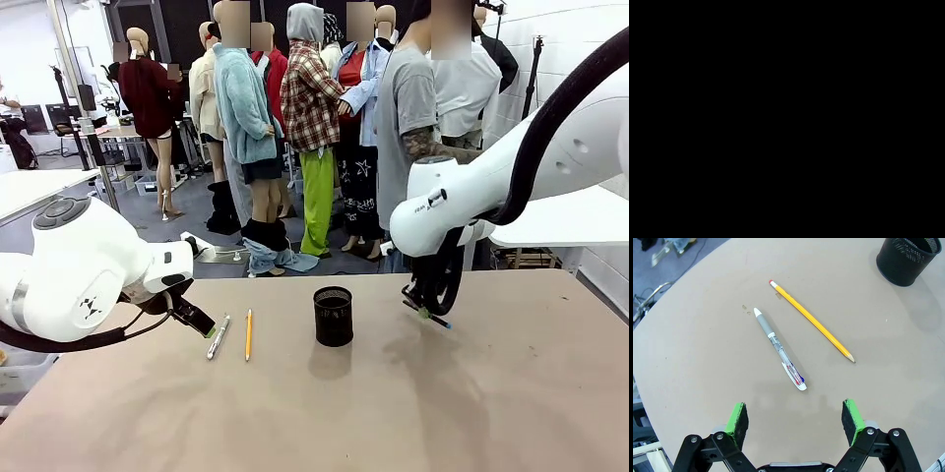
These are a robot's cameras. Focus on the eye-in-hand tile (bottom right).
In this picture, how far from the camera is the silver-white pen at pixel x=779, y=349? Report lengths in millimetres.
247 mm
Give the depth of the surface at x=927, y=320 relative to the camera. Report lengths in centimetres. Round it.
22 cm
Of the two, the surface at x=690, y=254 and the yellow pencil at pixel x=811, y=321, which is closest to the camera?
the yellow pencil at pixel x=811, y=321
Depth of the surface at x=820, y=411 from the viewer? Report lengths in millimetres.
234 mm
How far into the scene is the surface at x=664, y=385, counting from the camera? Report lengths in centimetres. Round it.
28 cm
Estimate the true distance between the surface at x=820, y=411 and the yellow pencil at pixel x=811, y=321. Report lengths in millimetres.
127 mm
